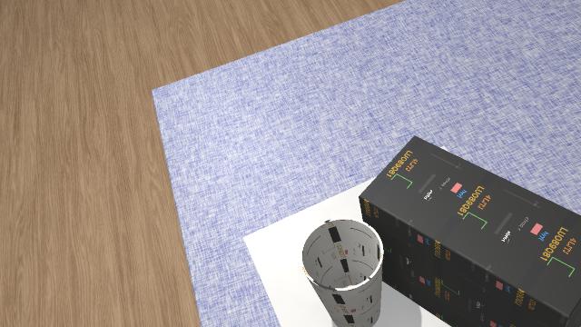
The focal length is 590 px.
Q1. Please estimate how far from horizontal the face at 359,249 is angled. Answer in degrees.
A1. 84

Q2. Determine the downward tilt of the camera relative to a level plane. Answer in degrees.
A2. 49

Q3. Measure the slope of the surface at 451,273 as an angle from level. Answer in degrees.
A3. 90

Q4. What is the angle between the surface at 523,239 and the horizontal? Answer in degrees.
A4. 0

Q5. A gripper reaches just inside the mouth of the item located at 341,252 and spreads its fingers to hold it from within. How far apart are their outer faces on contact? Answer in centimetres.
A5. 8.0

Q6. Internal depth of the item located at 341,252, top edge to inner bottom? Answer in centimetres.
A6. 12.4

